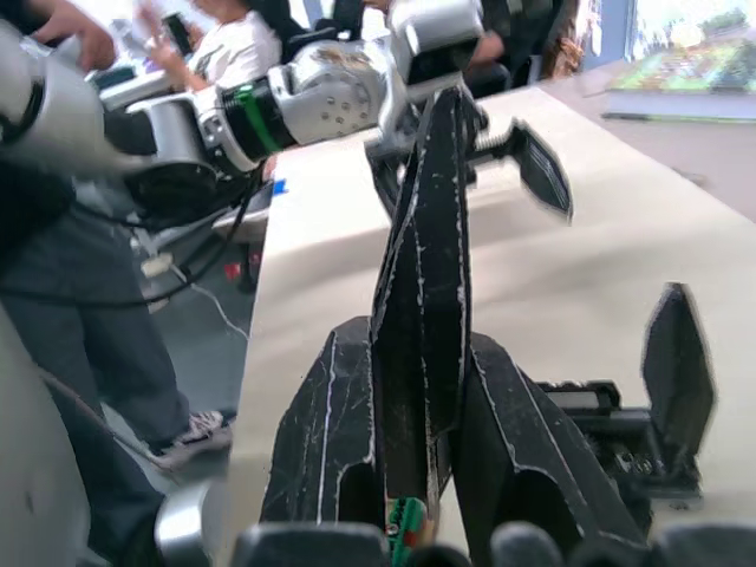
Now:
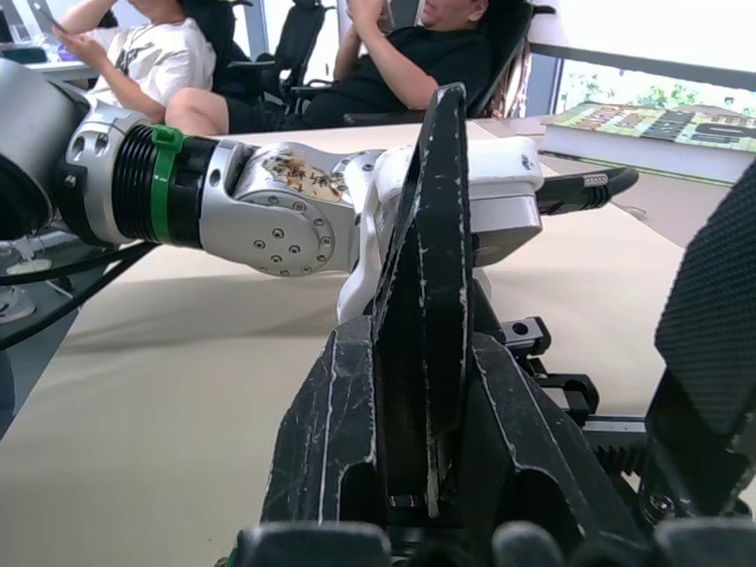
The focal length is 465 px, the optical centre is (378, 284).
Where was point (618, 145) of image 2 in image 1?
[684, 102]
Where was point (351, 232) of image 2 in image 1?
hidden
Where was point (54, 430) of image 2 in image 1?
[260, 421]
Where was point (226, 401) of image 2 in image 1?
hidden
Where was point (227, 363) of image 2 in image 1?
hidden
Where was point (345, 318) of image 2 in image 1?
hidden
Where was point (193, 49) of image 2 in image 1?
[259, 40]
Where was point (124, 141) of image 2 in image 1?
moved
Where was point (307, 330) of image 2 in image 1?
hidden
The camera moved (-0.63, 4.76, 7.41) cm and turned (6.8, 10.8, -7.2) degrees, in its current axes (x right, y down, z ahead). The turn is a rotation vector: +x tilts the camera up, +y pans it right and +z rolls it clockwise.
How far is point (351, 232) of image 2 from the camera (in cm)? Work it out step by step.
Match in image 1: hidden, so can't triangulate
Depth by eye ≈ 22.3 cm
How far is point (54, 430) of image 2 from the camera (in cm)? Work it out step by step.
Match in image 1: (260, 421)
Lens distortion: small
Corrected for the turn = (260, 421) rotated by (-6.8, -10.8, 7.2) degrees = (131, 472)
Disparity in x = 131 − 54 = 77 px
Pixels from centre = 131 − 378 = -247 px
Depth = (focal length × move right − pixels from centre × move ahead) / disparity = (465 × (-0.63) − (-247) × 7.41) / 77 = (-292.95 − (-1830.27)) / 77 = 1537.32 / 77 = 20.0 cm
